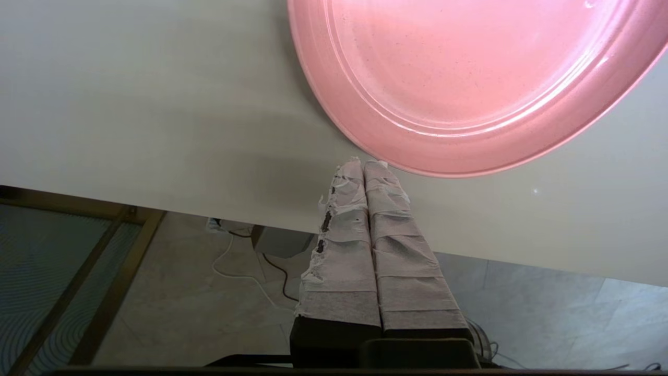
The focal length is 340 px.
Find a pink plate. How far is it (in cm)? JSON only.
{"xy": [460, 84], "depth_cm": 19.6}
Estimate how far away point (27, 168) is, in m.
0.197
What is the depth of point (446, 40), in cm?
18.2
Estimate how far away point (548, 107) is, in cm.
20.6
